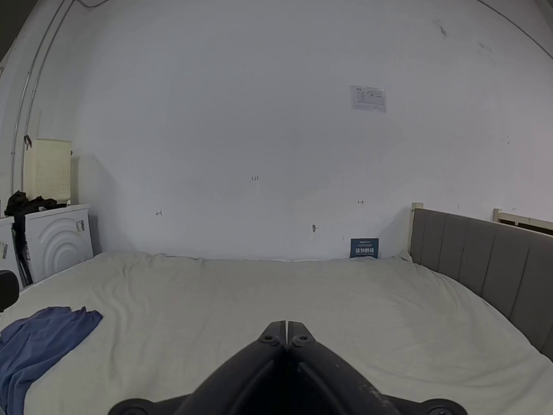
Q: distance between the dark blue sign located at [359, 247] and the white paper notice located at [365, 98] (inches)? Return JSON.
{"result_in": 35.6}
